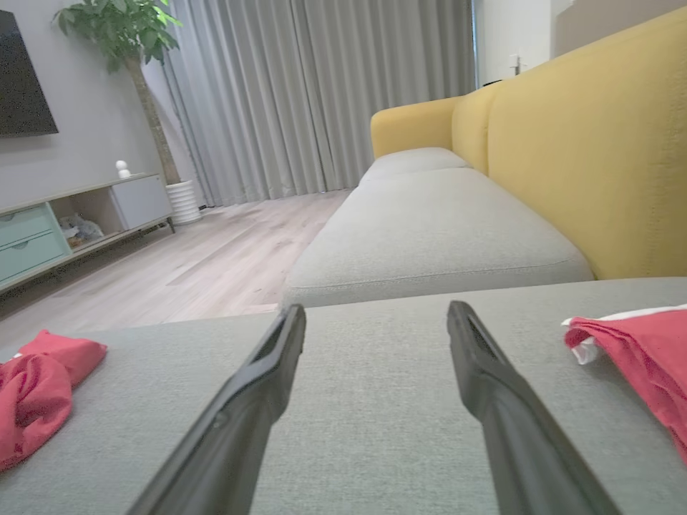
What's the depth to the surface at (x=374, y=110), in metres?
3.44 m
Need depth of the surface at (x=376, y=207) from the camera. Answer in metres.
0.96 m
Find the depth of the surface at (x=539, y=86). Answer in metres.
0.86 m
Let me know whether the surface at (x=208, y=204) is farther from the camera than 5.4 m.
No
